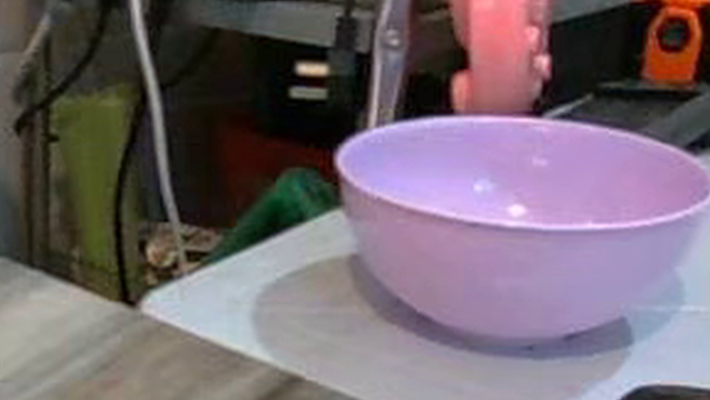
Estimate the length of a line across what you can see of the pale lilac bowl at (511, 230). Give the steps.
Real size ≈ 12.1 cm
Edge pixels: (356, 230), (696, 230)
Apparent size = 696 - 356 = 340 px
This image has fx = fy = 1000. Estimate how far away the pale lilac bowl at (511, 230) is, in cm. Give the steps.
Distance from the camera = focal length · real size / apparent size = 1000 · 12.1 / 340 = 35.6 cm
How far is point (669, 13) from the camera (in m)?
0.691
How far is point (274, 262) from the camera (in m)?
0.470
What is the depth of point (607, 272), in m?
0.351
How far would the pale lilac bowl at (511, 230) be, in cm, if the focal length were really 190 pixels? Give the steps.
Distance from the camera = focal length · real size / apparent size = 190 · 12.1 / 340 = 6.8 cm
